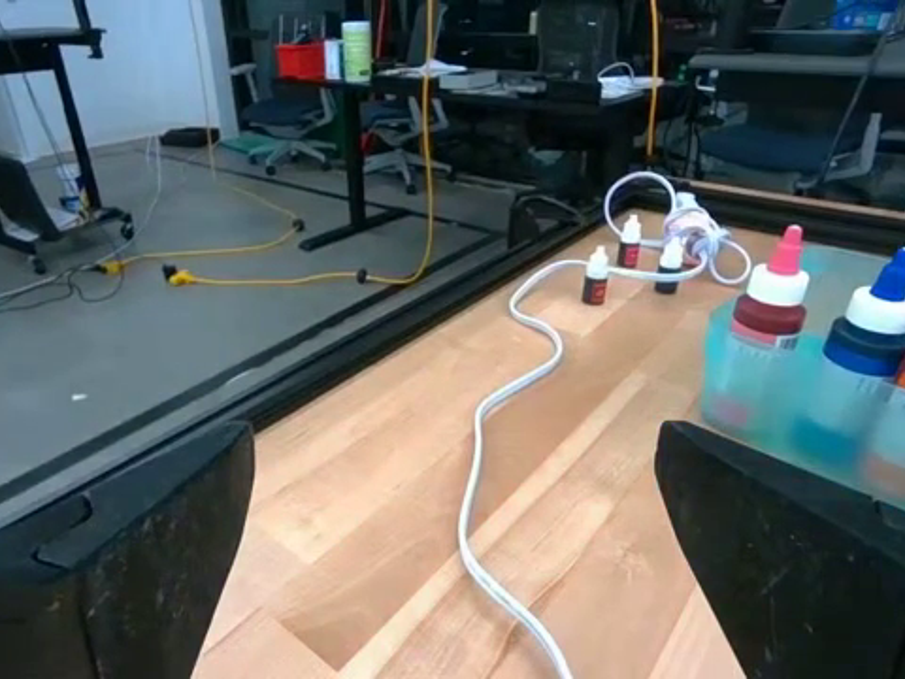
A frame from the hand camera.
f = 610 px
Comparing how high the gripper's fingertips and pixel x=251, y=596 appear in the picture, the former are higher.
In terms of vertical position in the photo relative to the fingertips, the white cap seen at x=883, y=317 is further up.
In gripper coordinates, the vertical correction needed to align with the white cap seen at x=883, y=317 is 0.033 meters down.
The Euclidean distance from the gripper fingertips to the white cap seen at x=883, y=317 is 0.297 meters.
